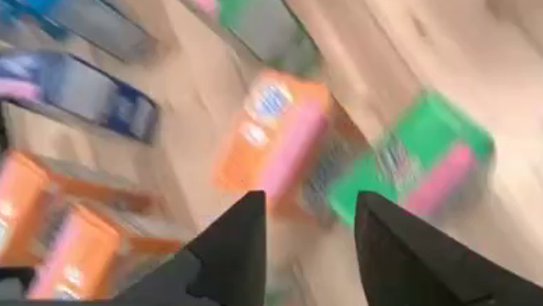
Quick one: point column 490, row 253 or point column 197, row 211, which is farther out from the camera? Point column 197, row 211.
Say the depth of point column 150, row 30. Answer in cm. 45.0 cm.
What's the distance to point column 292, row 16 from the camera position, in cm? 31.8 cm.
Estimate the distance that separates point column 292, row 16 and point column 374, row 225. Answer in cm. 25.0 cm.
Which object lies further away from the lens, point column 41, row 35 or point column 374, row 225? Point column 41, row 35.
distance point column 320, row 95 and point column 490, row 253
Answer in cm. 16.1 cm.
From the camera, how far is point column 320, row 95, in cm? 23.3 cm.
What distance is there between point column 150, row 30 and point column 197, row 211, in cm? 19.6 cm.
